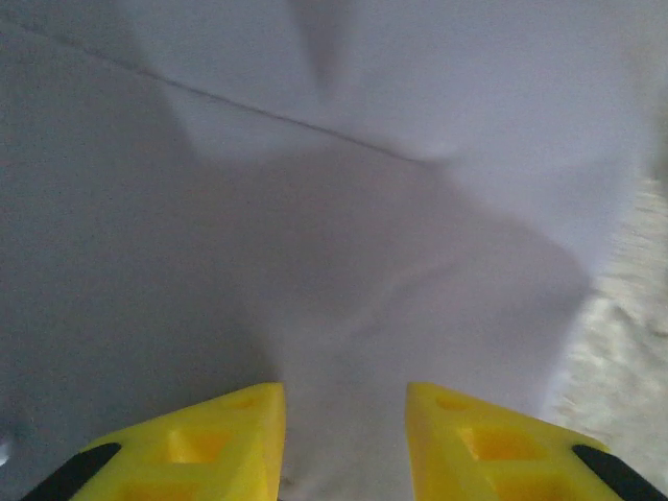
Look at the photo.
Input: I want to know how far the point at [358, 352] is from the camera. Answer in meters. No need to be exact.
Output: 0.14 meters
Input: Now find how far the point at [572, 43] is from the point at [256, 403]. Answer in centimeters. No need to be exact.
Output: 14 centimeters
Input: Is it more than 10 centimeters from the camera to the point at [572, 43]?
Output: yep
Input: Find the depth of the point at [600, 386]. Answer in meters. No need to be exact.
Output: 0.23 meters
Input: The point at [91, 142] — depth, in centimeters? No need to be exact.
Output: 9 centimeters
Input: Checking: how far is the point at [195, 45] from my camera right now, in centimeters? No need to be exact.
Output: 9 centimeters
